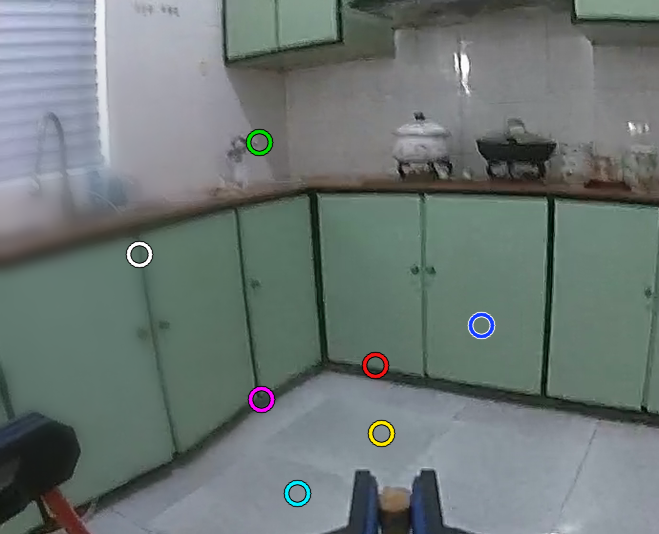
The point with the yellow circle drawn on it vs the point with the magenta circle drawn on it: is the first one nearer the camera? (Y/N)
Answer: Y
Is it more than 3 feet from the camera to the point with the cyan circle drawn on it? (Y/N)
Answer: Y
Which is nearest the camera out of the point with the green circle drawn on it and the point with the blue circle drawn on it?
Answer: The point with the blue circle drawn on it
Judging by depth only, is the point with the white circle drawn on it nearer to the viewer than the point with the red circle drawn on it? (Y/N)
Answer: Y
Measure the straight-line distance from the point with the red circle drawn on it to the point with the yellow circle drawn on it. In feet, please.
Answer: 1.5 feet
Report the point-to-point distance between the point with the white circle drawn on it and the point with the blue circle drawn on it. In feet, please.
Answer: 3.8 feet
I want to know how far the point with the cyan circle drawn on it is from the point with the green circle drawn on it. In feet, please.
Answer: 5.6 feet
